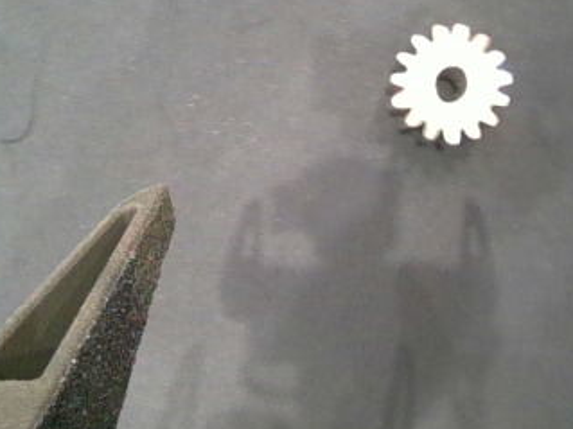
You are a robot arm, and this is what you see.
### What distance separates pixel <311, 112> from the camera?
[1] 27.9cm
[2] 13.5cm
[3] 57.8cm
[1]

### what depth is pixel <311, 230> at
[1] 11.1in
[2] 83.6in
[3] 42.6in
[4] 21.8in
[1]

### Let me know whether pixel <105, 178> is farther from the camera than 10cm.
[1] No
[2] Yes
[2]

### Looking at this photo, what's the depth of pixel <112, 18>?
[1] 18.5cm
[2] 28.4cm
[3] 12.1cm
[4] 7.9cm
[2]

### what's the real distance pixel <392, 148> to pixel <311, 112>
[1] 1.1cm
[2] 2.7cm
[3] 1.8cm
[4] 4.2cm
[4]

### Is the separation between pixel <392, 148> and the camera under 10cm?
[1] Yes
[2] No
[2]

